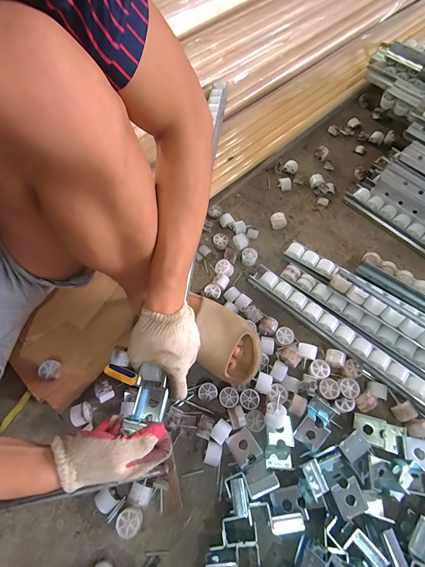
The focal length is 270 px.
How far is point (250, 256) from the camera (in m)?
0.614
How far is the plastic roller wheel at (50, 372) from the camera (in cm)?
50.7
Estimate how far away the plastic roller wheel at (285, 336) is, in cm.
54.9
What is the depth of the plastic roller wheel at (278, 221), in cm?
66.5
